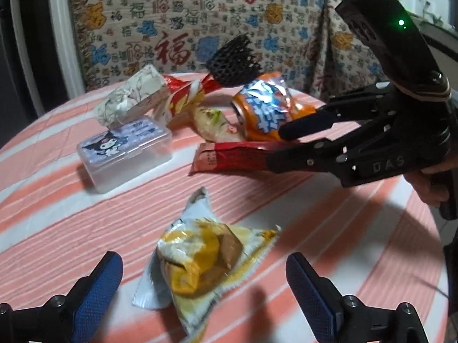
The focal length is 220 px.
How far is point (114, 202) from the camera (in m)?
0.20
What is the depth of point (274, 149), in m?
0.19
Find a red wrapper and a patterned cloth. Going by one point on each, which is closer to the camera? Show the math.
Red wrapper: pixel (227, 155), depth ≈ 20.6 cm
Patterned cloth: pixel (167, 16), depth ≈ 52.1 cm
Comparison: 20.6 < 52.1
Closer to the camera: red wrapper
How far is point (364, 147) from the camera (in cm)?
10.4
